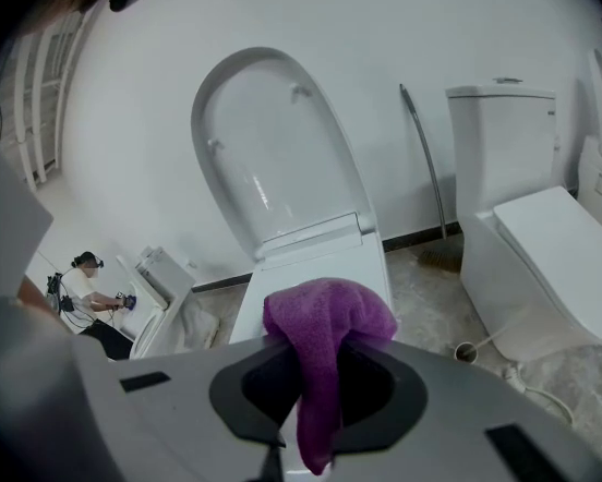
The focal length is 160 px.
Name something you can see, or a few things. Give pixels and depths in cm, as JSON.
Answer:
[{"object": "lid", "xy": [274, 154], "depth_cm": 40.0}]

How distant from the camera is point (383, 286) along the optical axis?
272 millimetres

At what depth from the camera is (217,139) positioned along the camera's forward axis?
0.404 metres

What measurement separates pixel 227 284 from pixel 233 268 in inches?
10.38

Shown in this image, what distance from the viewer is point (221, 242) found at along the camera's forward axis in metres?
1.105

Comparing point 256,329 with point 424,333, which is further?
point 424,333

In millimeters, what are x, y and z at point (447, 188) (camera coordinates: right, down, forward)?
(688, -264, 590)

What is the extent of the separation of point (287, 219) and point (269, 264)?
146mm

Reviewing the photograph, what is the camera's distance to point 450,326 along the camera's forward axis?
0.455 meters

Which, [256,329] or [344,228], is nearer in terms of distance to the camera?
[256,329]

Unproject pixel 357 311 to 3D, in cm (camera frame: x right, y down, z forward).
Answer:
(3.3, 4.2, 8.9)

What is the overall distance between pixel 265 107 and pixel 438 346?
96.6 centimetres

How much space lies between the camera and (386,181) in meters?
0.658

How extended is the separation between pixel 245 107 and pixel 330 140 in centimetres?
23.5

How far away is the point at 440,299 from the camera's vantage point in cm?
55.0

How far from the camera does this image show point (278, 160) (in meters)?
0.406

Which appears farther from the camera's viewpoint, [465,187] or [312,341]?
[465,187]

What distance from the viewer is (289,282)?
1.355 feet
